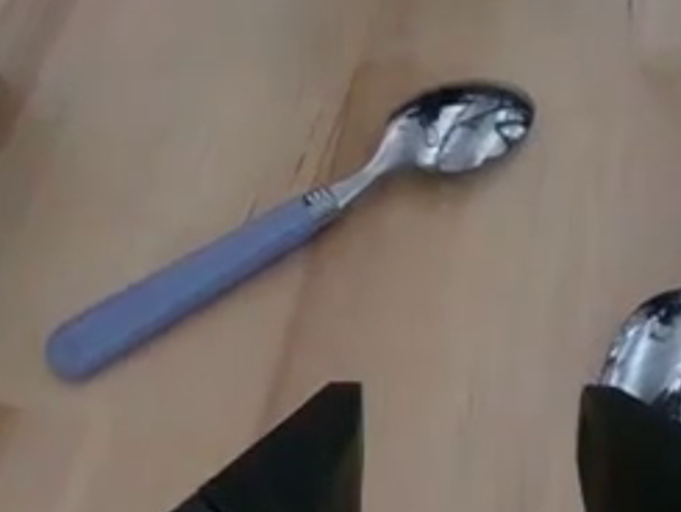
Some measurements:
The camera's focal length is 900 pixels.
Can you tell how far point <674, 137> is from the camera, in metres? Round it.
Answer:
Approx. 0.28 m
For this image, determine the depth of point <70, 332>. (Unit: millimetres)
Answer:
Approx. 265 mm
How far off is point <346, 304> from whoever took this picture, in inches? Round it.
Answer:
Approx. 10 in
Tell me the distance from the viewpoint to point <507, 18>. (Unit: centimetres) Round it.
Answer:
Approx. 31 cm
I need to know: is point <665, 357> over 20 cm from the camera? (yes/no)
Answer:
Yes
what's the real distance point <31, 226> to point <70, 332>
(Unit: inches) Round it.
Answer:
Approx. 2 in
